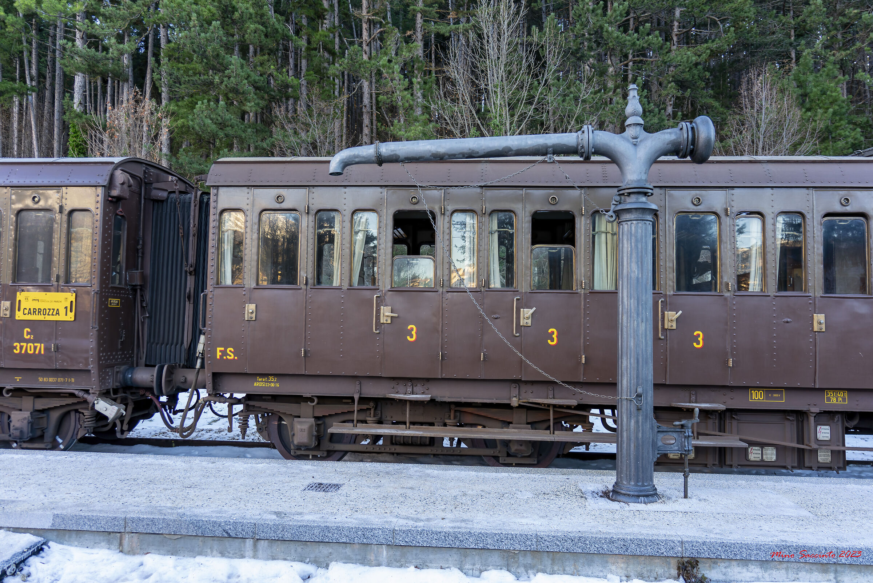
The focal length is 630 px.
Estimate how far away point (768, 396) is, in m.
6.628
